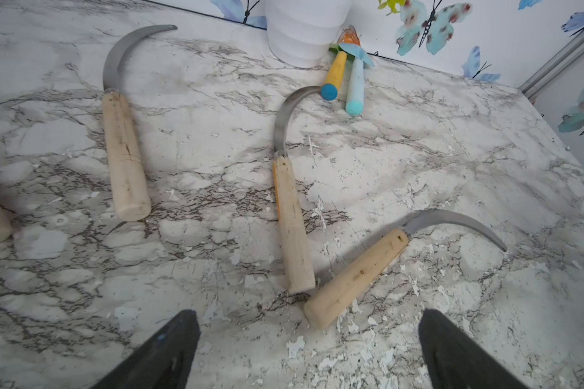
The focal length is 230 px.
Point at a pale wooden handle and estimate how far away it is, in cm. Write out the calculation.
Position in the image: (325, 305)
Edge pixels: (347, 267), (367, 288)
Span in pixels = √((367 − 347)² + (288 − 267)²) = 29 px
True span ≈ 2.4 cm
Depth = focal length × true span / span in pixels = 230 × 2.4 / 29 = 19.0 cm
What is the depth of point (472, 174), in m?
0.348
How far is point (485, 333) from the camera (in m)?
0.229
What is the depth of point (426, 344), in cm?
9.5
